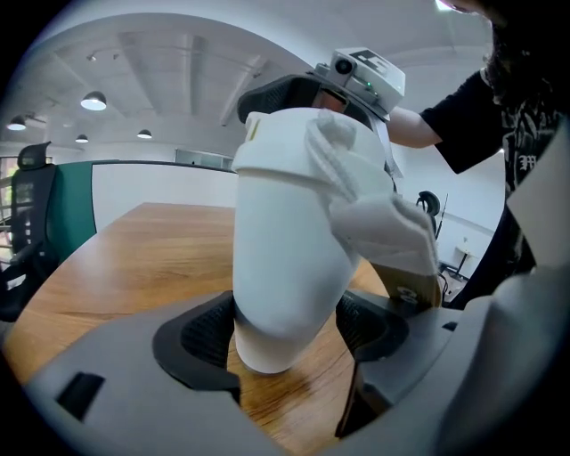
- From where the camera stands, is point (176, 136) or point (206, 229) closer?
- Point (206, 229)
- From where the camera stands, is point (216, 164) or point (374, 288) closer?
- Point (374, 288)
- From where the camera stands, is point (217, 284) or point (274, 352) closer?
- Point (274, 352)
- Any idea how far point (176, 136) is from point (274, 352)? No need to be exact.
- 6688 mm
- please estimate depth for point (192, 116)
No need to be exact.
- 3757 mm
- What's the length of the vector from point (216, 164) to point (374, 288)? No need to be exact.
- 7059 mm
